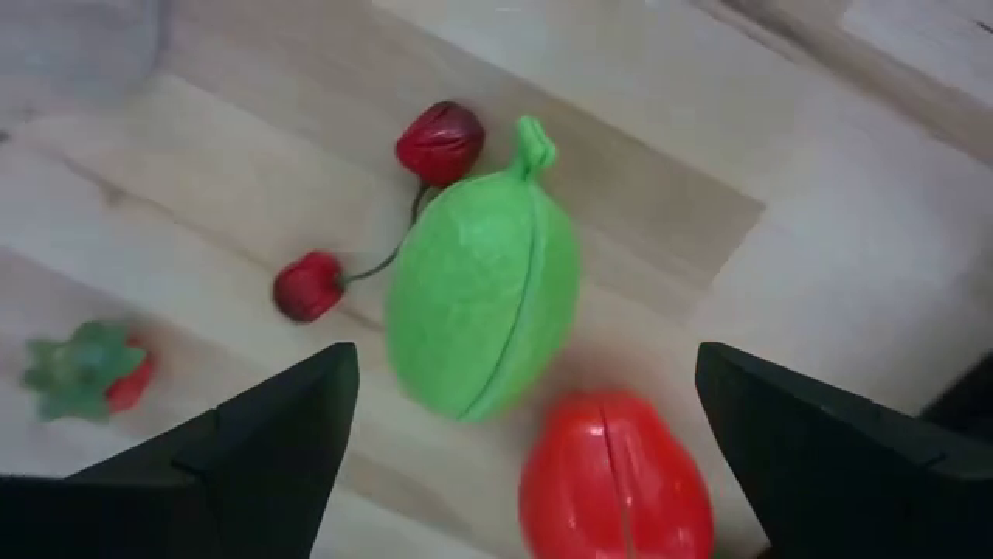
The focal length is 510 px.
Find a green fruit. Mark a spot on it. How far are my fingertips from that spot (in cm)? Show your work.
Where the fingertips would meet: at (544, 364), depth ≈ 10.9 cm
Green fruit: at (483, 295), depth ≈ 11.4 cm
Forward = object depth - fingertip depth = 11.4 - 10.9 = 0.5 cm
Right of the fingertips ≈ -1.3 cm
Down from the fingertips ≈ -1.5 cm
Total distance = √(forward² + right² + down²) = √(0.5² + (-1.3)² + (-1.5)²) = 2.0 cm
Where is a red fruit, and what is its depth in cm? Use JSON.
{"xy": [615, 474], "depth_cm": 14.1}
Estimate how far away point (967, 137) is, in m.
0.127
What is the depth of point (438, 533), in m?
0.218
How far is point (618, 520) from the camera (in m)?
0.139
